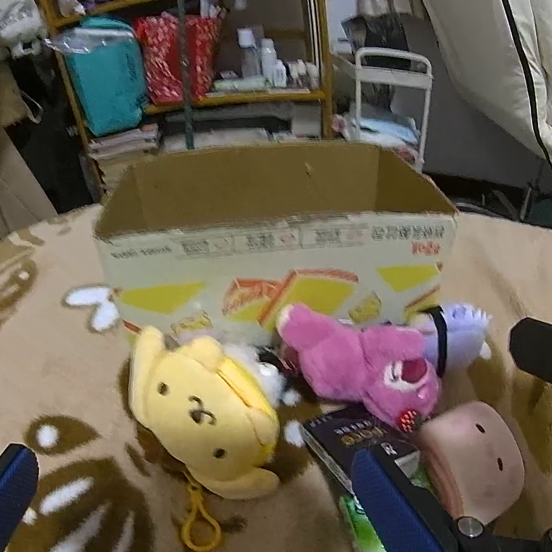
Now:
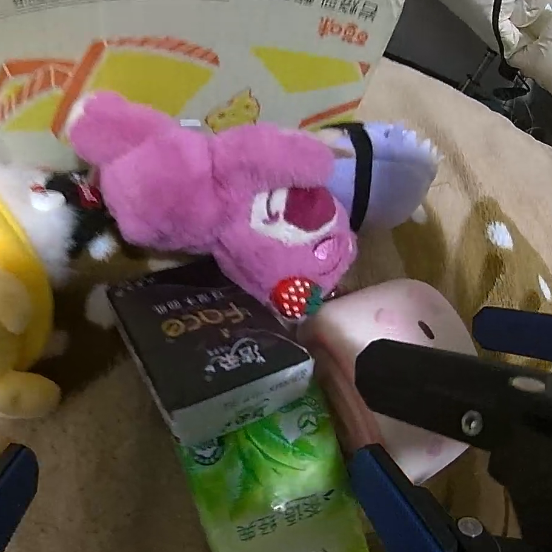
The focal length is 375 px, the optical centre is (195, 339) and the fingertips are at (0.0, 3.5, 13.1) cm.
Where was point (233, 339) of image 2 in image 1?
[379, 444]
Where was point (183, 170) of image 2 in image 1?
[349, 354]
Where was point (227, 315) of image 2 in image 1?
[374, 433]
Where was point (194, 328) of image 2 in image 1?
[359, 440]
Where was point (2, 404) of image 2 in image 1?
[245, 486]
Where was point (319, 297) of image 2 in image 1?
[421, 419]
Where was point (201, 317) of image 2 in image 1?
[361, 434]
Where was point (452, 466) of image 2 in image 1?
[503, 514]
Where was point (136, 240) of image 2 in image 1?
[322, 393]
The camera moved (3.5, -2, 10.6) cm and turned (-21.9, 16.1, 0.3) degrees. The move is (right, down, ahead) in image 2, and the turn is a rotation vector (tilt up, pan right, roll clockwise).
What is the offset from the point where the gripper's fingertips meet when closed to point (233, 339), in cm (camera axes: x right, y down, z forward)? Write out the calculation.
Match in image 1: (379, 444)
Lens distortion: too large to triangulate
Estimated depth ≈ 11.1 cm
Right of the camera = (x - centre x) × depth / focal length = (233 - 195) × 11.1 / 375 = 1.1 cm
Down from the camera = (y - centre y) × depth / focal length = (339 - 339) × 11.1 / 375 = 0.0 cm
From the fingertips = (right, down, depth) - fingertips = (1.1, 0.0, 11.1) - (0.0, 3.5, 13.1) = (1.1, -3.5, -2.0) cm
Between the fingers? no
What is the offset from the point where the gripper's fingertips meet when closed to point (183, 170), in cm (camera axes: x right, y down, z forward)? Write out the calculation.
Match in image 1: (349, 354)
Lens distortion: too large to triangulate
Estimated depth ≈ 11.4 cm
Right of the camera ≈ -0.4 cm
Down from the camera ≈ -5.5 cm
From the fingertips = (right, down, depth) - fingertips = (-0.4, -5.5, 11.4) - (0.0, 3.5, 13.1) = (-0.4, -9.0, -1.7) cm
Between the fingers? no
